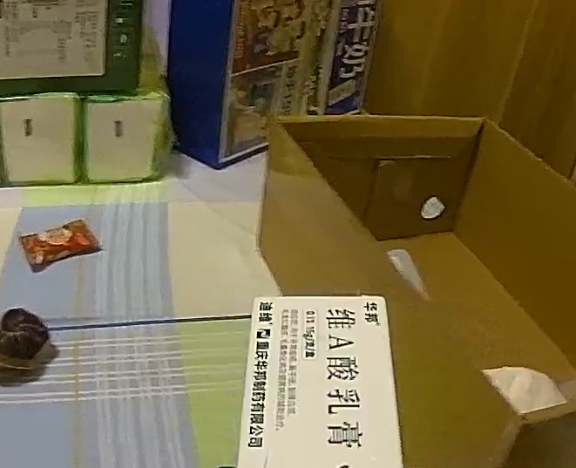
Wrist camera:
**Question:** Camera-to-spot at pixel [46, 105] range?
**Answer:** 59.0 cm.

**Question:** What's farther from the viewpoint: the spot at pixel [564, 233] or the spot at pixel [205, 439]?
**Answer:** The spot at pixel [564, 233].

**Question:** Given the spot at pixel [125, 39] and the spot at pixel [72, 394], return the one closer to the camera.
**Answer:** The spot at pixel [72, 394].

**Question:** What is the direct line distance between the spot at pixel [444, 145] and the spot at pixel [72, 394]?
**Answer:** 38.4 cm.

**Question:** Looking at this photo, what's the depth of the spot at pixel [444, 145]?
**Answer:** 58.4 cm.

